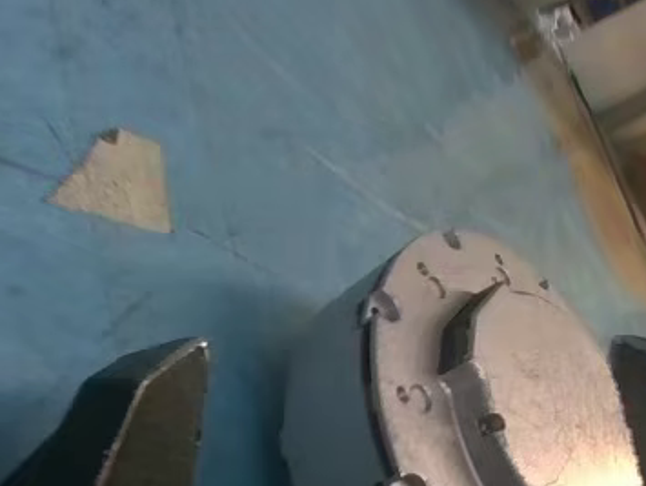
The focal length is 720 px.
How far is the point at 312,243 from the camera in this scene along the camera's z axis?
207mm

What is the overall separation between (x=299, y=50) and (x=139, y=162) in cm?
12.4

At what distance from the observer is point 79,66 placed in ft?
0.523

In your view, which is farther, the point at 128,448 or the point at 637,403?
the point at 637,403

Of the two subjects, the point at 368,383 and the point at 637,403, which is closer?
the point at 637,403

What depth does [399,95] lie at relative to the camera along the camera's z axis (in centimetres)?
34.6

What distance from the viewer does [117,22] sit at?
0.180 m

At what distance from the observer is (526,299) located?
0.545 ft

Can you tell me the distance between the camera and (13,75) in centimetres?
14.2

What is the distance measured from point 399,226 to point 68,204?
0.154 m

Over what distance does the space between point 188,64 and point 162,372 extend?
5.00 inches

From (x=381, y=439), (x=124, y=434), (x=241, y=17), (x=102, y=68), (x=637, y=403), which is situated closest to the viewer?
(x=124, y=434)

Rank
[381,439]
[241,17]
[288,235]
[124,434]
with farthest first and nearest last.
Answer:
[241,17], [288,235], [381,439], [124,434]

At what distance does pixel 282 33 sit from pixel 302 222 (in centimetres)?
8.7

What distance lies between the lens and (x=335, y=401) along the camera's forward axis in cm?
13.3

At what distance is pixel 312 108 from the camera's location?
25.2cm

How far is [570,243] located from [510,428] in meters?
0.444

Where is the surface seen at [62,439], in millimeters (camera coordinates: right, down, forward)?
(-27, 21, 74)

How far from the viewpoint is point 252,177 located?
0.648 feet

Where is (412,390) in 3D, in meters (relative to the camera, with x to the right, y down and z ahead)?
(0.017, 0.028, 0.133)

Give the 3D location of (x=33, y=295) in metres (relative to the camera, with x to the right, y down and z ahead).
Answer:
(-0.048, 0.009, 0.120)

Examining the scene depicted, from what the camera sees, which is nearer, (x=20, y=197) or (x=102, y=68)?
(x=20, y=197)

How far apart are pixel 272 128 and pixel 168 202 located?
0.218ft
